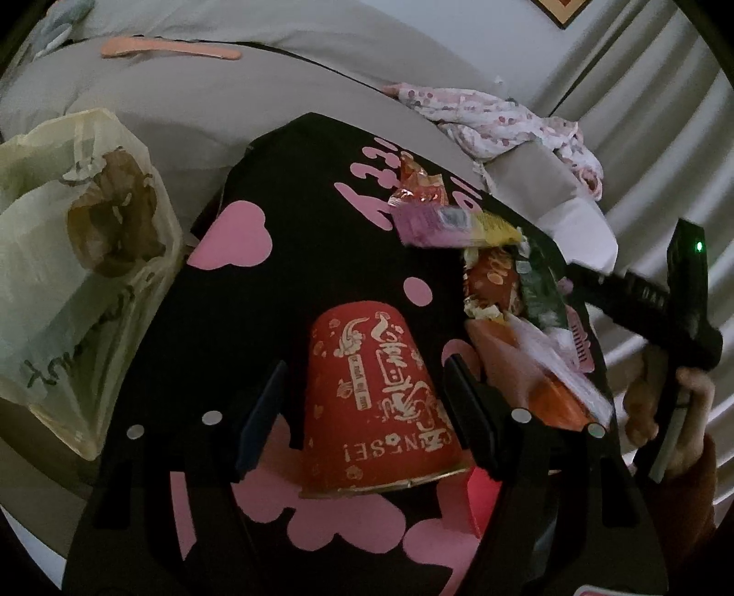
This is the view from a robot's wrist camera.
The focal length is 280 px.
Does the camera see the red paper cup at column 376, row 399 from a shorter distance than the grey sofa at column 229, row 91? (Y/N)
Y
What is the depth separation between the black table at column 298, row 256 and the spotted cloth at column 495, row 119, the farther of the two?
approx. 46.0 cm
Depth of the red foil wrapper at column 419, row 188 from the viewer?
approx. 29.1 cm
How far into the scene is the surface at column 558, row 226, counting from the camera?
approx. 48.8 cm
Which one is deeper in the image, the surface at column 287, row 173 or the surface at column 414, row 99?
the surface at column 414, row 99
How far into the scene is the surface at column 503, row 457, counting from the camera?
approx. 6.3 cm
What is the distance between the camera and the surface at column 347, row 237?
approx. 22.6 cm
